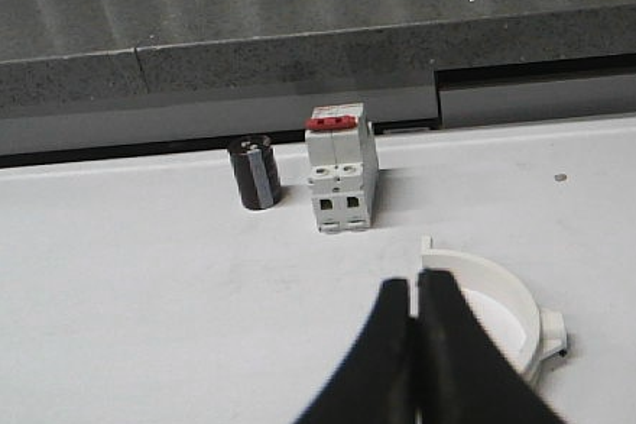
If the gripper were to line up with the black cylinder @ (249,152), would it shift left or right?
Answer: Left.
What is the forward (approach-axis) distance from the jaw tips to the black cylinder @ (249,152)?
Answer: The black cylinder @ (249,152) is 0.359 m ahead.
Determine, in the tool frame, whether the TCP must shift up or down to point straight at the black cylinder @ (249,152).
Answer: It's down in the gripper's frame.
